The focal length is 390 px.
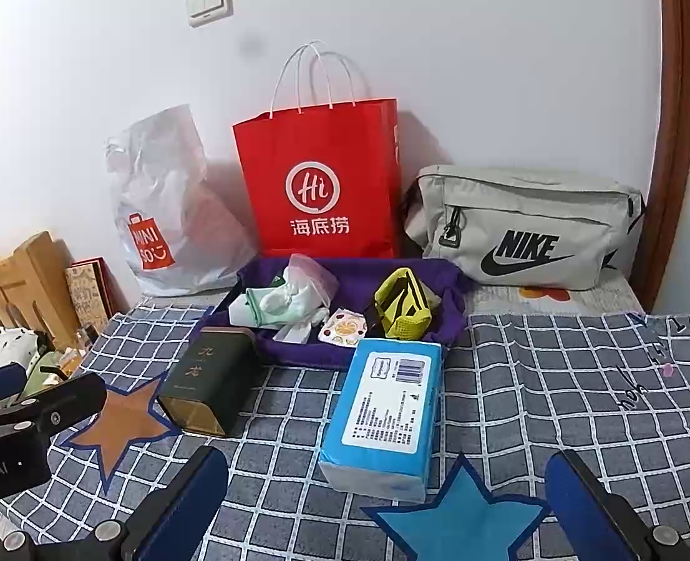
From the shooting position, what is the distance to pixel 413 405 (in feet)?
1.06

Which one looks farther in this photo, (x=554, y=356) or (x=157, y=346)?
(x=157, y=346)

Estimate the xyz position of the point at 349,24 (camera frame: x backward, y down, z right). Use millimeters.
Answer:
(-536, -430, -6)

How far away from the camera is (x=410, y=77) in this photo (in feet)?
1.86

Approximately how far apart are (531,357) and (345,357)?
228mm

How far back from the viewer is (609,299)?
0.51 meters

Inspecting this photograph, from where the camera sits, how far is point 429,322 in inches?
17.28

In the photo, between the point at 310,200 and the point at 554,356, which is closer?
the point at 554,356

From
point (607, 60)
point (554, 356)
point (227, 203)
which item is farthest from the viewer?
point (227, 203)

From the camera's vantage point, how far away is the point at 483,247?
536 mm

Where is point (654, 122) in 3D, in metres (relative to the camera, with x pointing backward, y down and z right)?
(-0.483, -0.318, 0.534)

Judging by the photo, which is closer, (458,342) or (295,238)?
(458,342)

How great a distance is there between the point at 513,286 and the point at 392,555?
1.439 ft

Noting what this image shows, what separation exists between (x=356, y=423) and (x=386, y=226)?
1.127 feet

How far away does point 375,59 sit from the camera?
0.56 metres

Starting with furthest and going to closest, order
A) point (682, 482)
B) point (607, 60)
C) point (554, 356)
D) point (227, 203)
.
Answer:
point (227, 203)
point (607, 60)
point (554, 356)
point (682, 482)

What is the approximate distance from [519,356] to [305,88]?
544 millimetres

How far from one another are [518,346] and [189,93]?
714 millimetres

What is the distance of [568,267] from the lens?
0.51m

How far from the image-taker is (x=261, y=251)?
2.262 feet

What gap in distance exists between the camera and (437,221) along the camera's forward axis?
57.7cm

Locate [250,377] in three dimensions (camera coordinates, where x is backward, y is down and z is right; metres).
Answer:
(-0.443, 0.114, -0.116)
